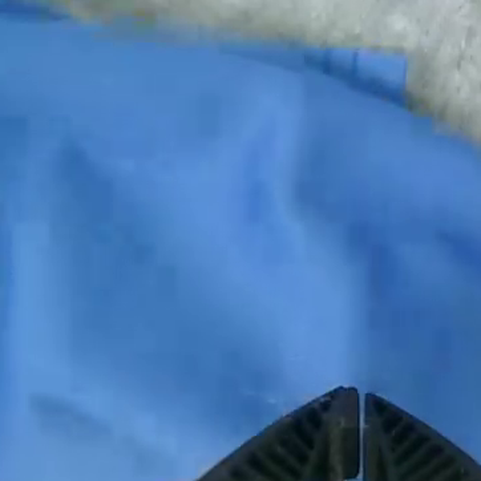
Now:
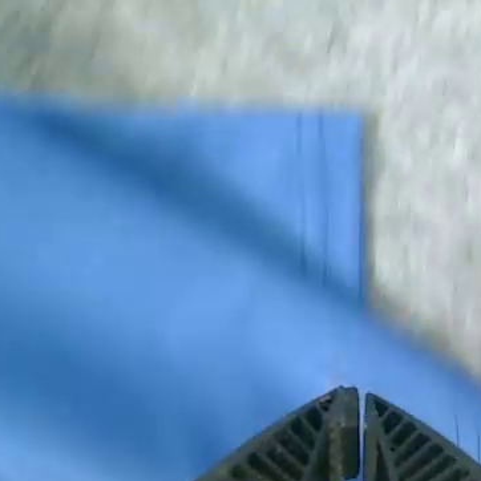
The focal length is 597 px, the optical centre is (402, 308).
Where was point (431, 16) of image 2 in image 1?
out of view
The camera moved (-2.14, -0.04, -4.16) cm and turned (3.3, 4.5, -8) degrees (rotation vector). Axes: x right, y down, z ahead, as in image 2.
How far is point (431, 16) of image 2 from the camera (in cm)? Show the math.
In image 1: out of view, so can't triangulate
Depth by eye ≈ 19.0 cm
